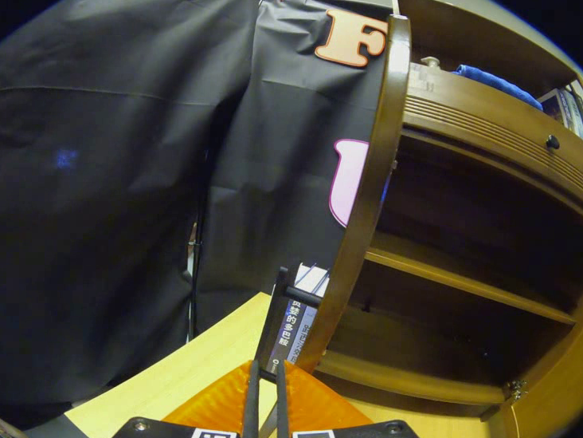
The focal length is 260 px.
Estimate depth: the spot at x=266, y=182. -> The spot at x=266, y=182 appears at a camera distance of 25.3 in.
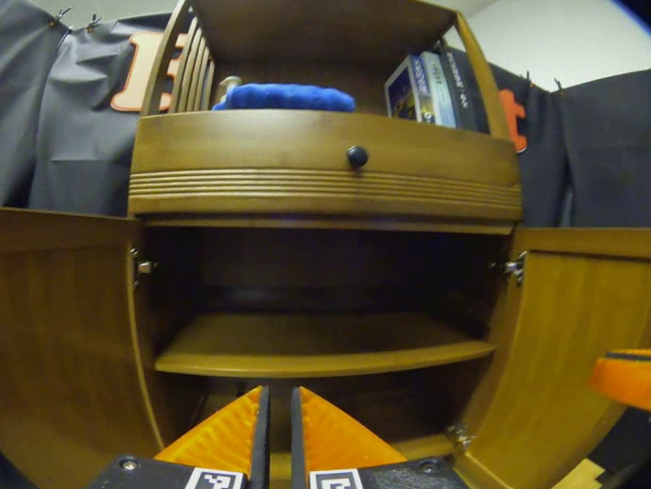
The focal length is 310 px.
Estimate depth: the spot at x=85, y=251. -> The spot at x=85, y=251 appears at a camera distance of 7.6 in.
